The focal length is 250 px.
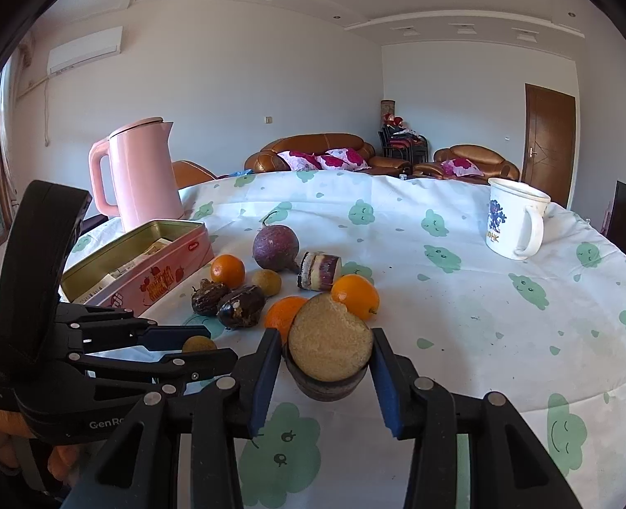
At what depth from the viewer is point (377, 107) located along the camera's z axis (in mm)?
3969

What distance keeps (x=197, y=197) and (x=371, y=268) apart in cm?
43.5

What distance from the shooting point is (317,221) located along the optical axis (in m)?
0.392

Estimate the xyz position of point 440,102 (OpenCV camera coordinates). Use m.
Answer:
(2.075, -2.586, 3.283)

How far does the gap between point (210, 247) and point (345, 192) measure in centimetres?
25.1

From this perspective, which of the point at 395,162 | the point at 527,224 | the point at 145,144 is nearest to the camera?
the point at 527,224

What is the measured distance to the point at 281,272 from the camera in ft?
0.893

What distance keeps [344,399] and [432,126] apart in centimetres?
458.6

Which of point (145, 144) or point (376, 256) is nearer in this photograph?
point (376, 256)

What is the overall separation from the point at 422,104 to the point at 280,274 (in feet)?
15.092

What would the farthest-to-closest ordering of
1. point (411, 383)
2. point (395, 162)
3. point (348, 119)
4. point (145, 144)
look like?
point (348, 119), point (395, 162), point (145, 144), point (411, 383)

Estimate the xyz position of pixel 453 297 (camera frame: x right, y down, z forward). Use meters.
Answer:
(0.133, 0.039, 0.211)

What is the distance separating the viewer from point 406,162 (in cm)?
332.3

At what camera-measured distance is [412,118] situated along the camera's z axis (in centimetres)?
376.4

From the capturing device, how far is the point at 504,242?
0.883 feet

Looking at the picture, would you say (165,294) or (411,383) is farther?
(165,294)

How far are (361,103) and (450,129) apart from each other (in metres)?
1.550

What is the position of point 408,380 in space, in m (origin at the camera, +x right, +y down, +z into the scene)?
(0.032, 0.042, 0.072)

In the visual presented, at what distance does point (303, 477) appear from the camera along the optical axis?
0.301 ft

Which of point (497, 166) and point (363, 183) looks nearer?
point (363, 183)

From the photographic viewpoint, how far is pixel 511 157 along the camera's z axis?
2.792 meters

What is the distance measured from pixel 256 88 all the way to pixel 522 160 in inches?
152.21

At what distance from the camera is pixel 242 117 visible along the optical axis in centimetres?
250.7
